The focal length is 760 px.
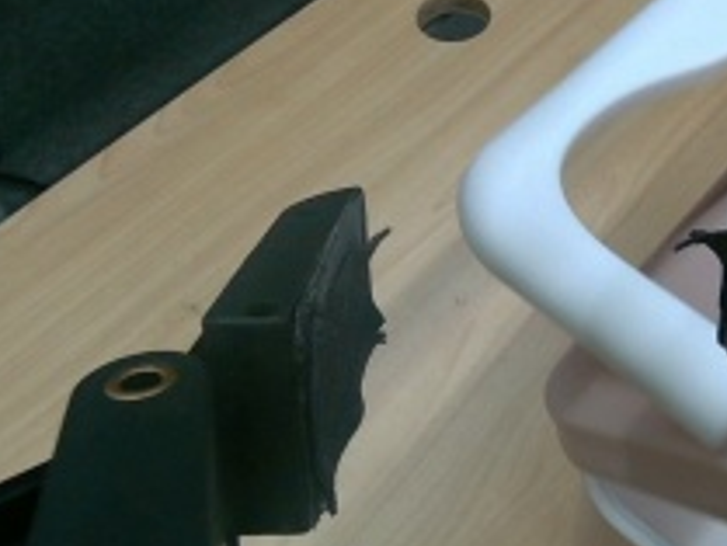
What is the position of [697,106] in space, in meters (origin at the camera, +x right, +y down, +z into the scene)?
(0.202, -0.102, 0.430)

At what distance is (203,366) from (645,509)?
0.19 metres

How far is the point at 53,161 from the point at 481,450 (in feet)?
4.13

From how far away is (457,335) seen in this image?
0.38m

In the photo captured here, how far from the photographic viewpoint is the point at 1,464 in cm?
38.3

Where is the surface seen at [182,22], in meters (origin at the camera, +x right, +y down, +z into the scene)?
(-0.348, -0.496, 1.570)

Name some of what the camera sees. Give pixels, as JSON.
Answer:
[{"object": "handle", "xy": [666, 39]}]

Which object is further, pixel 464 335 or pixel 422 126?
pixel 422 126

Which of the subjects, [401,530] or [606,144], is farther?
[606,144]

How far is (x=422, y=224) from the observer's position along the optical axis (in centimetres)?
41.6

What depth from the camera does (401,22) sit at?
0.51m

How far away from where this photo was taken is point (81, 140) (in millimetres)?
1442

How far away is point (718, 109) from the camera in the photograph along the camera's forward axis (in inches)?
16.76

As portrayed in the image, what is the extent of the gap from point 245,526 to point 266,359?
2.1cm

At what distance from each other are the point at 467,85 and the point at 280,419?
41.3 centimetres

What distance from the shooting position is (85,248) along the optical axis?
0.44 metres

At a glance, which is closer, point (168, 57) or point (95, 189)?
point (95, 189)

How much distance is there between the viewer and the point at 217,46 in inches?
59.74
